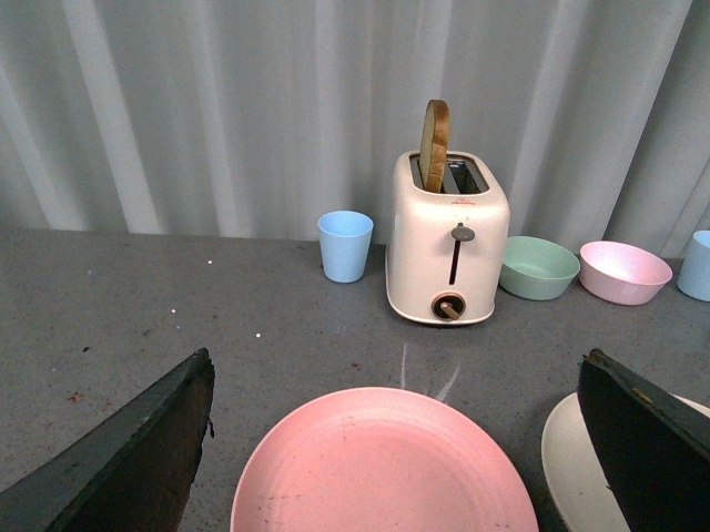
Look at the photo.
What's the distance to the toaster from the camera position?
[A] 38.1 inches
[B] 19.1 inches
B
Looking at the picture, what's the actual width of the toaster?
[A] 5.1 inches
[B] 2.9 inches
A
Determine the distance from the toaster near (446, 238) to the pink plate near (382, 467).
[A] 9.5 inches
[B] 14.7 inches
A
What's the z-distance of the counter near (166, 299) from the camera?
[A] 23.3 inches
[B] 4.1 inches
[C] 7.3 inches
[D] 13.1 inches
A
